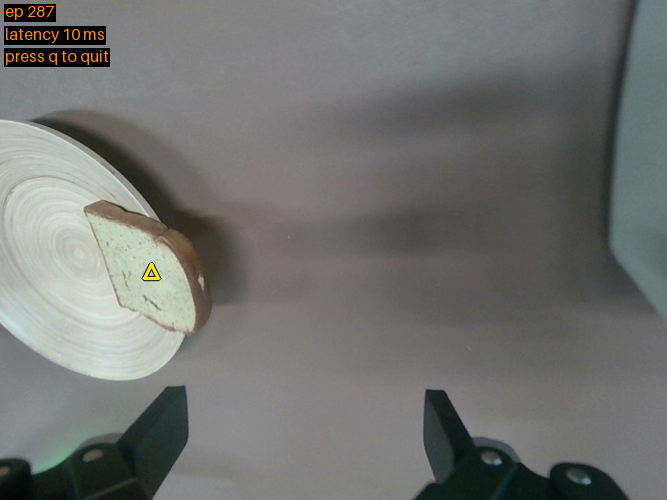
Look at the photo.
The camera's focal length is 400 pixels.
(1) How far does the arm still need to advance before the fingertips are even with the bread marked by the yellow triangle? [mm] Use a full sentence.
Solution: In the gripper's forward direction, the gap from the tips to the bread marked by the yellow triangle measures 204 millimetres.
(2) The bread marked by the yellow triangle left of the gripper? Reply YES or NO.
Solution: YES.
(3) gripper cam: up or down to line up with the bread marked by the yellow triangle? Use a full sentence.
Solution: For pointing at the bread marked by the yellow triangle, the required shift in the wrist image is up.
